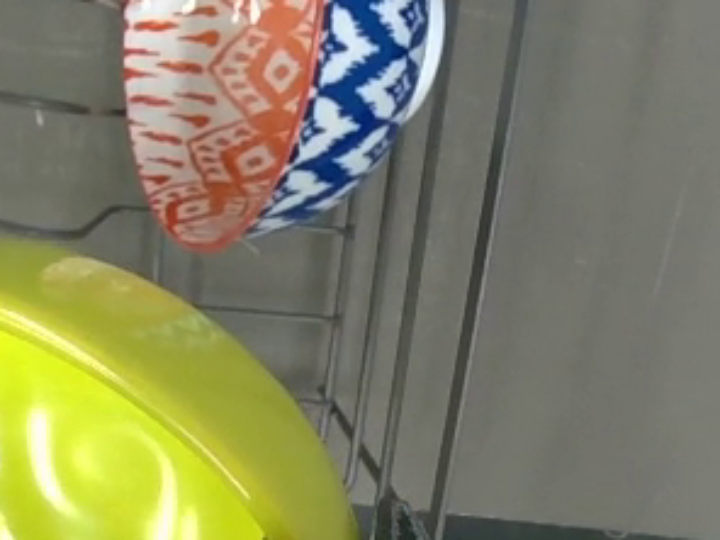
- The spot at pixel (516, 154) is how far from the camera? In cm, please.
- 34.0 cm
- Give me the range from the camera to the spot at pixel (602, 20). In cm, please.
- 33.5 cm
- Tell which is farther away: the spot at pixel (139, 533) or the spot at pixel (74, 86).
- The spot at pixel (74, 86)
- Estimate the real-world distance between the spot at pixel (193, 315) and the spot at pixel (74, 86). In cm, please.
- 21.3 cm
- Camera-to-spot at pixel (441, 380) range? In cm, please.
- 35.3 cm
